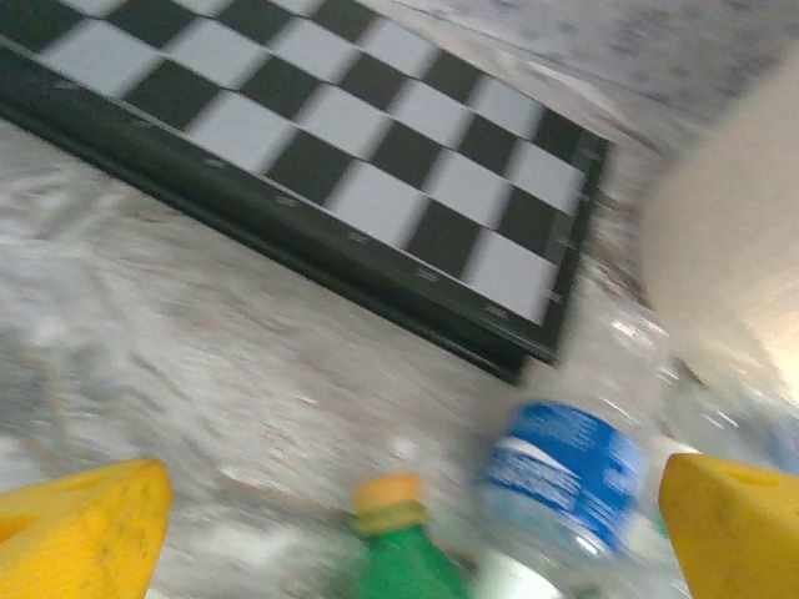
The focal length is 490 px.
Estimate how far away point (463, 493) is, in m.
0.247
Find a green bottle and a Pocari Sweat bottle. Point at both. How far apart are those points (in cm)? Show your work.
Green bottle: pixel (408, 568), depth ≈ 18.4 cm
Pocari Sweat bottle: pixel (562, 483), depth ≈ 19.9 cm
Difference across the image ≈ 6.8 cm
Depth difference = 19.9 - 18.4 = 1.5 cm
Distance = √(difference across the image² + depth difference²) = √(6.8² + 1.5²) = 7.0 cm
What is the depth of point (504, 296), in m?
0.255
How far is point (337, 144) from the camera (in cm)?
26.5
